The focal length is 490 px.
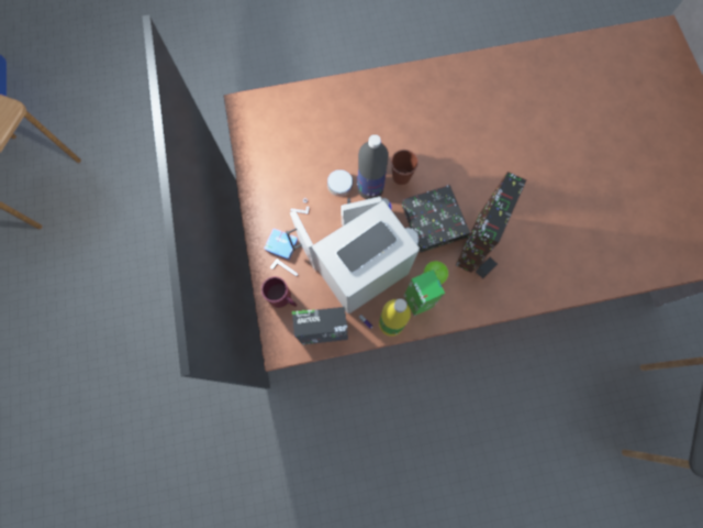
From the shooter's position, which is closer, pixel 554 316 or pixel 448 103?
pixel 448 103

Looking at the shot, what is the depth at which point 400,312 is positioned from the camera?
1.23 meters

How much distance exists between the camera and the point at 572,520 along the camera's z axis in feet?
6.56

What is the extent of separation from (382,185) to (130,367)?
145.1 centimetres

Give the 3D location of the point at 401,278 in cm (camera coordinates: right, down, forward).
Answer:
(15.8, 4.7, 153.4)

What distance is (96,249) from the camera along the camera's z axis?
2327 mm

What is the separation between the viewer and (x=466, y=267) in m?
1.52

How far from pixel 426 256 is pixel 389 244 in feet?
0.98

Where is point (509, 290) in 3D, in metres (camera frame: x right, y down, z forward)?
(0.494, 0.084, 1.523)

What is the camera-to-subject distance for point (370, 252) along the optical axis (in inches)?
50.65

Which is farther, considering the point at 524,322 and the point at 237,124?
the point at 524,322

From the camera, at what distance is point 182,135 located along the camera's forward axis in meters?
1.46

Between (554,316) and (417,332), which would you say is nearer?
(417,332)

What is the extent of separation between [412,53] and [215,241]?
5.437ft

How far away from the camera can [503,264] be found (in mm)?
1546

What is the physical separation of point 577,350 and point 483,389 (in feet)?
1.53

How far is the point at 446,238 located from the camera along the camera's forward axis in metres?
1.52

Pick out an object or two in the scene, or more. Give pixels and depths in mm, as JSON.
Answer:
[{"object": "cup", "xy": [403, 165], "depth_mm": 1617}, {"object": "bottle", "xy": [394, 317], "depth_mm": 1271}, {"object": "box", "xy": [435, 218], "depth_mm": 1535}]
